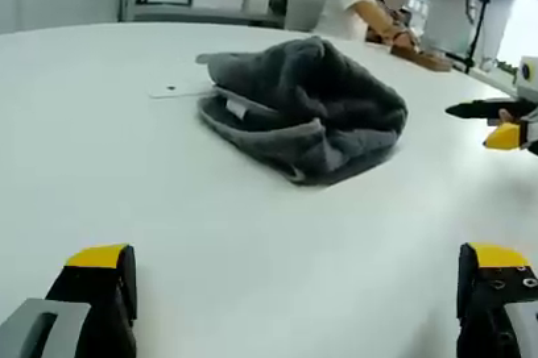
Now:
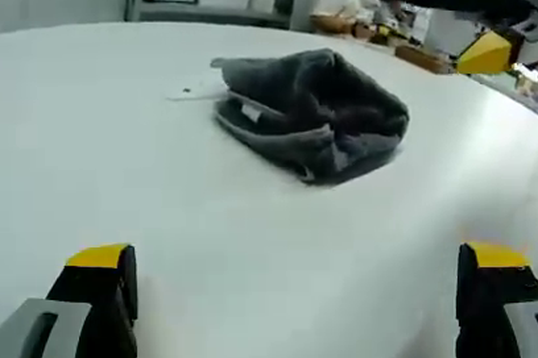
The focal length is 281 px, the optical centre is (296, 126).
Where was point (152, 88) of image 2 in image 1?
[137, 87]
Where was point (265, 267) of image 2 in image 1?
[248, 277]
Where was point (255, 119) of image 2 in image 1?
[241, 115]
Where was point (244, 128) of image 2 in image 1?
[230, 125]
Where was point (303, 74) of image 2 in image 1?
[291, 65]
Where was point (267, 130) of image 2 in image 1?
[253, 127]
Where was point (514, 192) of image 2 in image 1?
[518, 189]
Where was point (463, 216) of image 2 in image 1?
[466, 213]
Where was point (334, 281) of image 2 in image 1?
[325, 291]
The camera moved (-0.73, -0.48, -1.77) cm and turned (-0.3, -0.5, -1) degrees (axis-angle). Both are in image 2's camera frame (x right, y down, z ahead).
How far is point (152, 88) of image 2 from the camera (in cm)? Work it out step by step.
Match in image 1: (137, 87)
Lens distortion: too large to triangulate
Depth by eye ≈ 32.8 cm
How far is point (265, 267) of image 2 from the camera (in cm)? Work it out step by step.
Match in image 1: (248, 277)
Lens distortion: too large to triangulate
Depth by eye ≈ 14.9 cm
